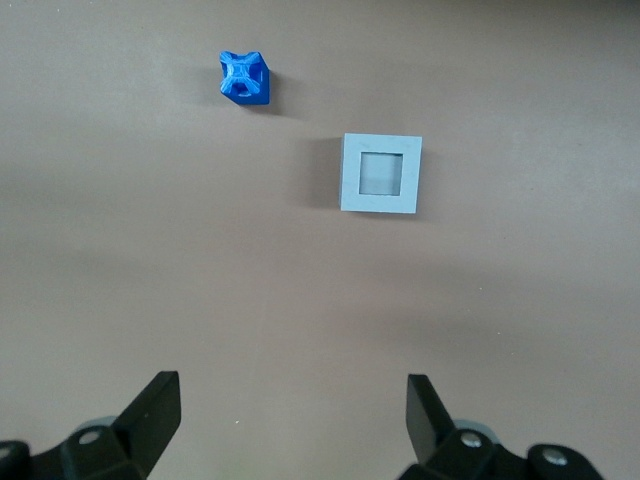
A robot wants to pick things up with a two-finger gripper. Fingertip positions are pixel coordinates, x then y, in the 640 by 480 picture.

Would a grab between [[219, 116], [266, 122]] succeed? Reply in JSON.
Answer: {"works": false, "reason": "misses"}

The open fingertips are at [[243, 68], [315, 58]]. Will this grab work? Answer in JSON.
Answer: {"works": false, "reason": "finger_hits_object"}

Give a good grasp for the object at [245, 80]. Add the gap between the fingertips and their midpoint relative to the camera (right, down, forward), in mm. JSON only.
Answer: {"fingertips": [[216, 78], [272, 78]], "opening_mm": 65, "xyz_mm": [-92, -188, 444]}

